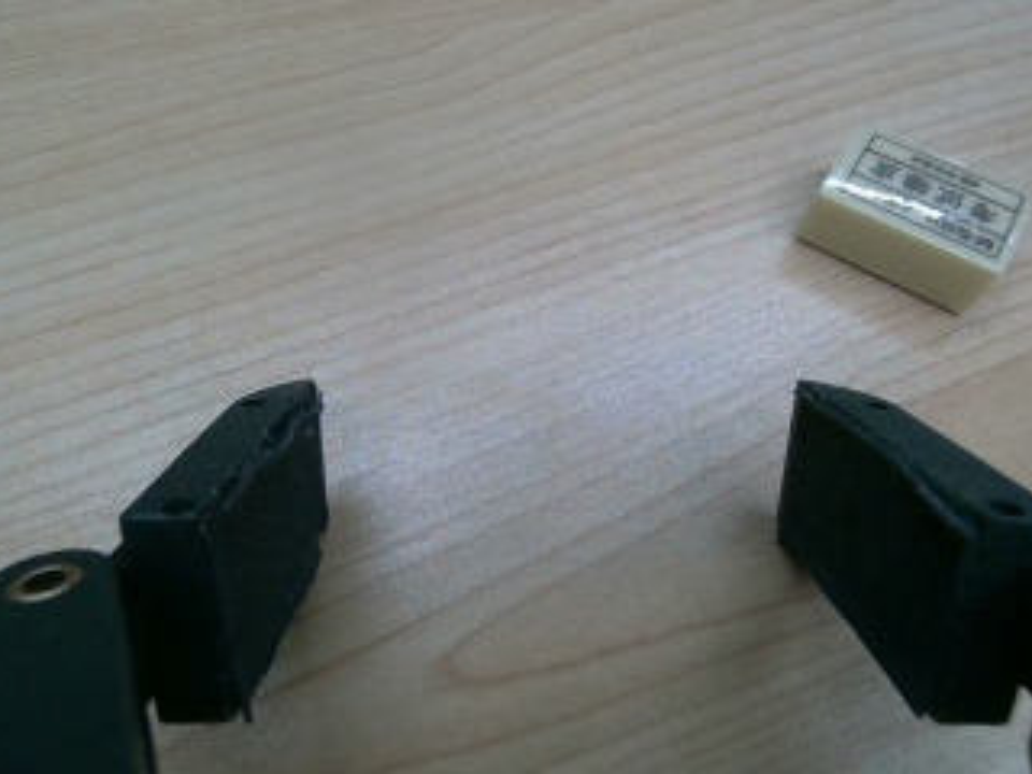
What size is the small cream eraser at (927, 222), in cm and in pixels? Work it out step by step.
Real size ≈ 3.1 cm
Endpoints: (829, 176), (1007, 260)
Apparent size = √((1007 - 829)² + (260 - 176)²) = 197 px
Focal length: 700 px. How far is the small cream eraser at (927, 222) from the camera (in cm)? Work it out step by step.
Depth = focal length × real size / apparent size = 700 × 3.1 / 197 = 11.0 cm
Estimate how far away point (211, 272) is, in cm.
12.9
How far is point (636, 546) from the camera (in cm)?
10.4
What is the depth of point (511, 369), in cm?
11.9
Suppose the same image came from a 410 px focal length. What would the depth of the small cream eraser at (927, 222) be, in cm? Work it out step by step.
Depth = focal length × real size / apparent size = 410 × 3.1 / 197 = 6.5 cm
